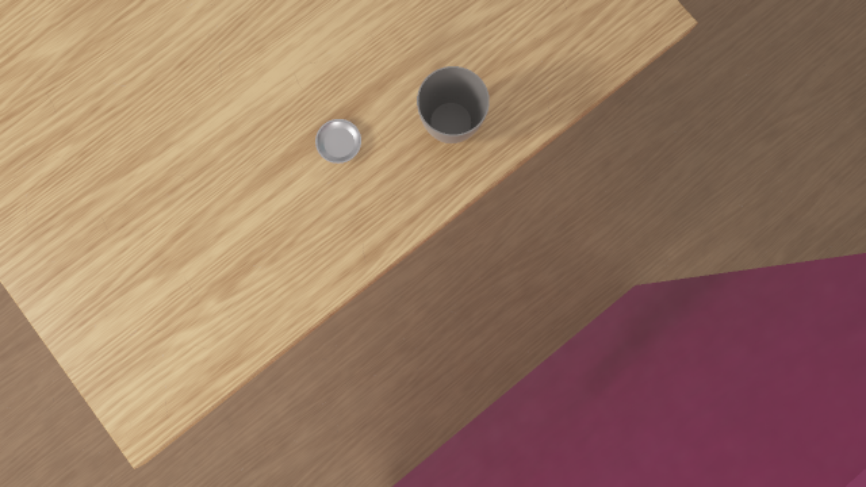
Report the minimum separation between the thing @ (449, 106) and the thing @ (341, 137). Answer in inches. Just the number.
3.0
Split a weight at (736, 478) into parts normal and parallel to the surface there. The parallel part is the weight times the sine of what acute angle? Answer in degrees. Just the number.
90
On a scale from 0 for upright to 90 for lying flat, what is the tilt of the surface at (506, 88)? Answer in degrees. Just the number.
90
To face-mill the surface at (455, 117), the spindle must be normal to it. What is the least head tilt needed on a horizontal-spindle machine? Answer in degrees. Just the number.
90
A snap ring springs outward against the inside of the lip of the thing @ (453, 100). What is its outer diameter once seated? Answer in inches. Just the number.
2.9
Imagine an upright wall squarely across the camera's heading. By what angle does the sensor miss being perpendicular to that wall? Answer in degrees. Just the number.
7
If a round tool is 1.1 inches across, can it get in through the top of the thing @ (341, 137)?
Yes
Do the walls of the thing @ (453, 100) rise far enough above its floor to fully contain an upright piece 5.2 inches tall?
No
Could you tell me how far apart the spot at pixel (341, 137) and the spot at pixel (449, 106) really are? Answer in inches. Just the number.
5.2
